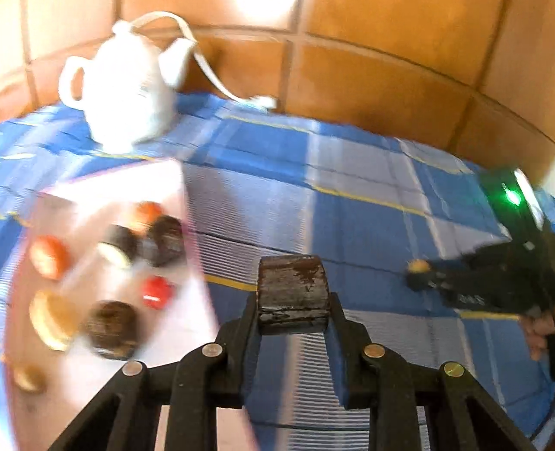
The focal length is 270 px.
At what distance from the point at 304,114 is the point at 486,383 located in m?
0.533

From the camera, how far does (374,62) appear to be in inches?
15.95

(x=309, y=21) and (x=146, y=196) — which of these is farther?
(x=309, y=21)

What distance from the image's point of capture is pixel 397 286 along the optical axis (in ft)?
0.796

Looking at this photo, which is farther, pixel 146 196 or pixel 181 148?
pixel 181 148

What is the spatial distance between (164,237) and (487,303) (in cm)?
25.3

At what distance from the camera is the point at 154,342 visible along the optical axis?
0.567 feet

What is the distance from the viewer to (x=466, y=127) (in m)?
0.453

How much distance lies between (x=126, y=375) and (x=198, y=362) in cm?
2.3

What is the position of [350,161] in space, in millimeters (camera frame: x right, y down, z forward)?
(113, -100, 392)

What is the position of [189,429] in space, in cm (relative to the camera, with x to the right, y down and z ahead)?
(-2.0, 4.4, 4.3)

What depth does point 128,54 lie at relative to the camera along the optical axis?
27.5 cm

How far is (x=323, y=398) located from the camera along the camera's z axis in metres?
0.161

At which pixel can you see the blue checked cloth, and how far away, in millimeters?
(371, 231), 293 millimeters

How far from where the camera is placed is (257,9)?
0.358m

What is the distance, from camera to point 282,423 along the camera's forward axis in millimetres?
145

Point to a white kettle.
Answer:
(129, 97)

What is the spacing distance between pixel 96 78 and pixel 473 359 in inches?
22.80

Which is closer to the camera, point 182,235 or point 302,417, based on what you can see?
point 302,417
